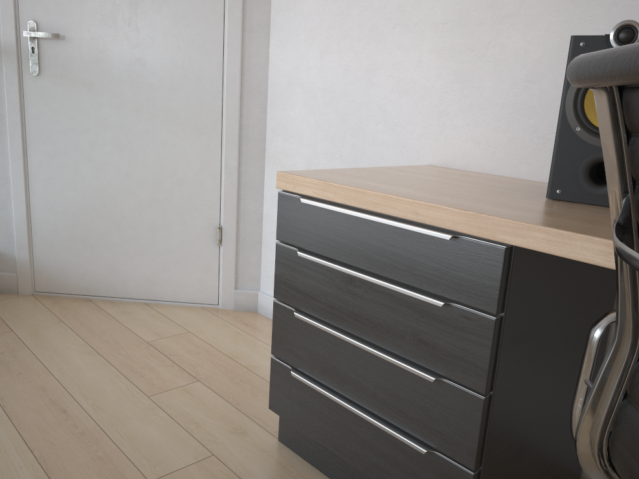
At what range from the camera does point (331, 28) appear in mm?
2025

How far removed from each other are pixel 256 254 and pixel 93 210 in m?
0.73

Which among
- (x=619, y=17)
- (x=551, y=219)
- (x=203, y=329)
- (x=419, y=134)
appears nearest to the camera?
(x=551, y=219)

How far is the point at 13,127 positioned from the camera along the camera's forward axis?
94.6 inches

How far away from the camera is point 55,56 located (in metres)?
2.34

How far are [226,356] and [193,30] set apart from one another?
4.21 ft

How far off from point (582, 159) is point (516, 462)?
630 mm

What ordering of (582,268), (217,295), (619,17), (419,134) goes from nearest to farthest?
(582,268) → (619,17) → (419,134) → (217,295)

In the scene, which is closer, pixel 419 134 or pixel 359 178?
pixel 359 178

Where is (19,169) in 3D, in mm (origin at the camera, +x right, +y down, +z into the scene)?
(-1274, -298, 2442)

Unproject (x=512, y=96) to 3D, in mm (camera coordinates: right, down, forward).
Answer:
(522, -388, 1552)

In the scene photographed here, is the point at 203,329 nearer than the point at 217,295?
Yes

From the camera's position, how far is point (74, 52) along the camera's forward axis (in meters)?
2.33

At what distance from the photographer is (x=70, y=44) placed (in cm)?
232

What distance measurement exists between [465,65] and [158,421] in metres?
1.35

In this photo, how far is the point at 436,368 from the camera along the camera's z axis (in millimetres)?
1096

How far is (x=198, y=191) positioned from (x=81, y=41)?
750 mm

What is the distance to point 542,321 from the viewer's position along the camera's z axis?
111 cm

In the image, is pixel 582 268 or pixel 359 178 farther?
pixel 359 178

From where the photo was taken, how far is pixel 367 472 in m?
1.27

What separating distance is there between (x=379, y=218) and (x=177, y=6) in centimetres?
158

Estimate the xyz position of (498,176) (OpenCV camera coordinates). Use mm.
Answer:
(495, -174, 1582)

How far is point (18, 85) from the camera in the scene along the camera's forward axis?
7.75ft
